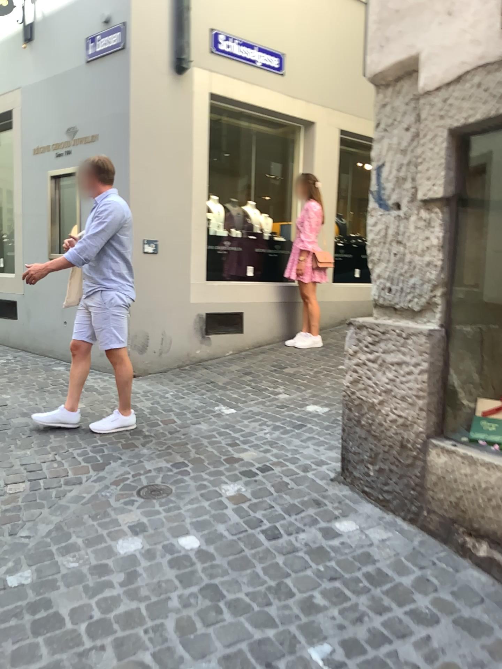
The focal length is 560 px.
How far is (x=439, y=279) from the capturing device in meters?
2.33

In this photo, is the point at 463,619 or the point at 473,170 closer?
the point at 463,619

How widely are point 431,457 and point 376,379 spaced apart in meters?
0.43

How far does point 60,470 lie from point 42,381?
1.90m

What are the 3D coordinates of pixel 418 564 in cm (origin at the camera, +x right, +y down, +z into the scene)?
(65, 90, 216)

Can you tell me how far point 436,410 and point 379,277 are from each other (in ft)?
2.20

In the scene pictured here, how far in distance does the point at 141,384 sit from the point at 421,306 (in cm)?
290

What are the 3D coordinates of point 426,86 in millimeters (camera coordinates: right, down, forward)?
(721, -1020, 2301)

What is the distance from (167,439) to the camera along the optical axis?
11.4 ft

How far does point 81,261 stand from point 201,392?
157 cm

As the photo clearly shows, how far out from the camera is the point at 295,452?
3.19m

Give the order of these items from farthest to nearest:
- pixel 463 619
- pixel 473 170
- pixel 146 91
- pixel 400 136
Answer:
1. pixel 146 91
2. pixel 400 136
3. pixel 473 170
4. pixel 463 619

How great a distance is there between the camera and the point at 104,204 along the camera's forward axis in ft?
10.9

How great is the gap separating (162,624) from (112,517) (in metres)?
0.77

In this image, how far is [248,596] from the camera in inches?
77.1

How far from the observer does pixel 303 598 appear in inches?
76.9

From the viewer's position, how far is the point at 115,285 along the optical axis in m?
3.39

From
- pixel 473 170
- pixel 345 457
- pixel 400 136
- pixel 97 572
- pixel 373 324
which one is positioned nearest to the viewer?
pixel 97 572

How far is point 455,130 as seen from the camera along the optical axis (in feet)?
7.22

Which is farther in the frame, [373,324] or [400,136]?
[373,324]

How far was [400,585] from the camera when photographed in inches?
80.4

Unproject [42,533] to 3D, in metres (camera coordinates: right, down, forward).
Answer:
(-0.90, 0.85, 2.37)

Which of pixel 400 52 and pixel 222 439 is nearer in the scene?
pixel 400 52
